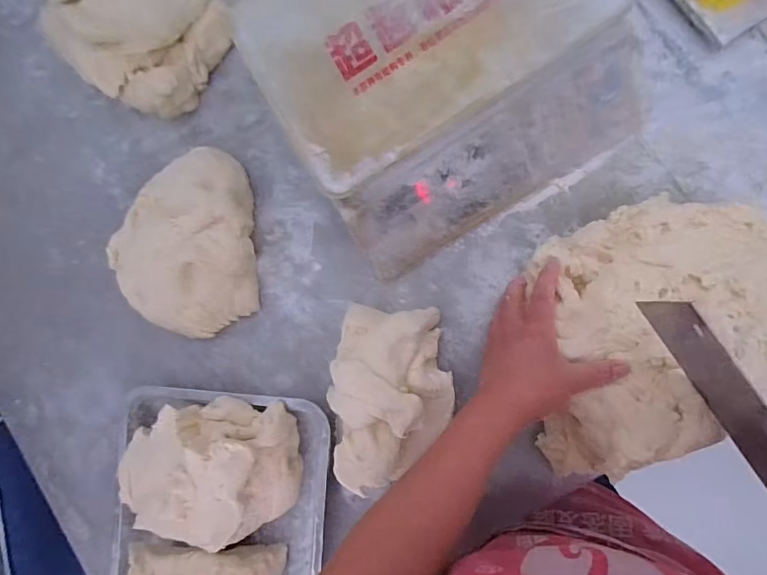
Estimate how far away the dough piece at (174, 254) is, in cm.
53.8
